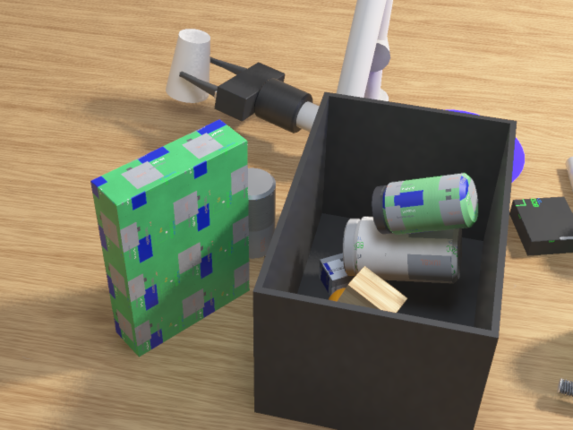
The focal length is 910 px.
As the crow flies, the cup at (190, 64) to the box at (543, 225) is 61 centimeters.
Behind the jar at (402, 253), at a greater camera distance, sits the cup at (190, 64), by 31 centimeters.
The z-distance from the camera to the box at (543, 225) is 133 centimeters.
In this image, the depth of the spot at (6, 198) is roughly 140 centimeters.
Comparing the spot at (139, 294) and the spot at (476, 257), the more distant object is the spot at (476, 257).
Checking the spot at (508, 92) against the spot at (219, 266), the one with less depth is the spot at (219, 266).
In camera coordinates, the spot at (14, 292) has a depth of 126 centimeters.
